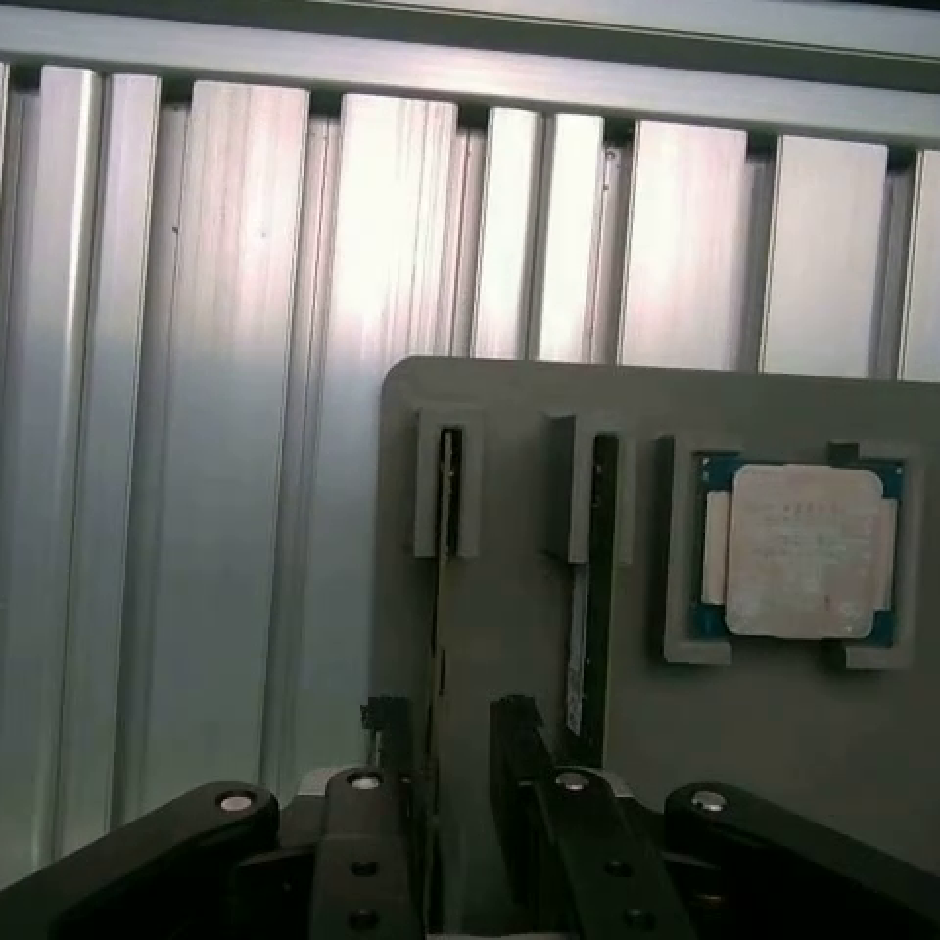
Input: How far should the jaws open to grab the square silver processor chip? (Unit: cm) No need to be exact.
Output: 4 centimetres.
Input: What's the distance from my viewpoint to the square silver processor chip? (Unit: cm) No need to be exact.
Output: 19 centimetres.
